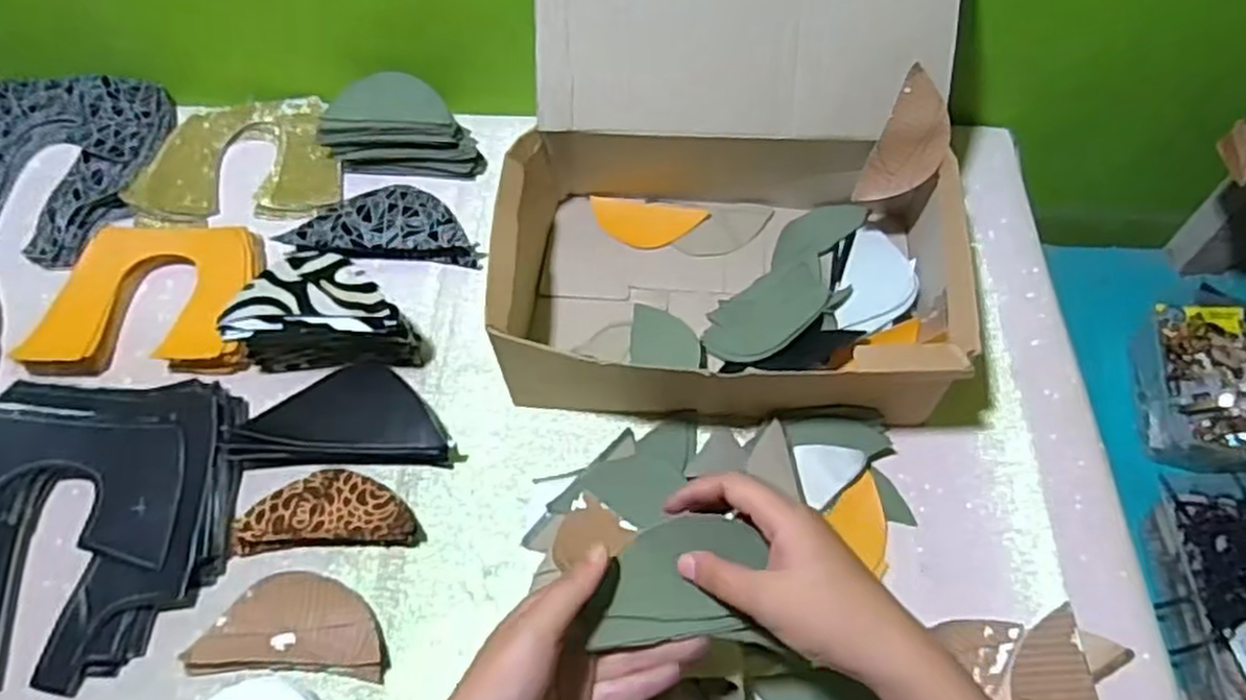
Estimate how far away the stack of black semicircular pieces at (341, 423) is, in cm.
56.0
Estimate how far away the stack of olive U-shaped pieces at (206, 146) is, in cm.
69.6
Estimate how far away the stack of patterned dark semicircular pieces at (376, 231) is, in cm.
66.1
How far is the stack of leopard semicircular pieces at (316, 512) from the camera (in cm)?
52.8
